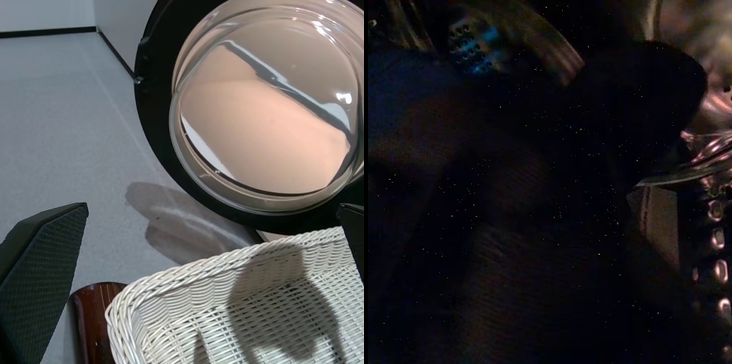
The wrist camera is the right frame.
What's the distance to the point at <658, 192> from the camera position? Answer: 35.0 cm
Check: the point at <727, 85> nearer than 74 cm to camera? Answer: Yep
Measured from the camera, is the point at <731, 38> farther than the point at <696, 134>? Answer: Nope
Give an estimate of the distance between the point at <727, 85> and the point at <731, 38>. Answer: 4.7 cm
